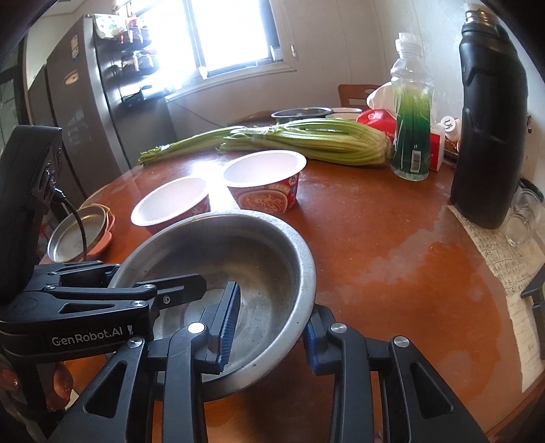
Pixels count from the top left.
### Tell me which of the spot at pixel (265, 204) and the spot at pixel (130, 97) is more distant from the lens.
the spot at pixel (130, 97)

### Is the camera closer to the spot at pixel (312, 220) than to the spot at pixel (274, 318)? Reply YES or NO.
NO

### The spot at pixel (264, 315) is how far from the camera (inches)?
5.3 inches

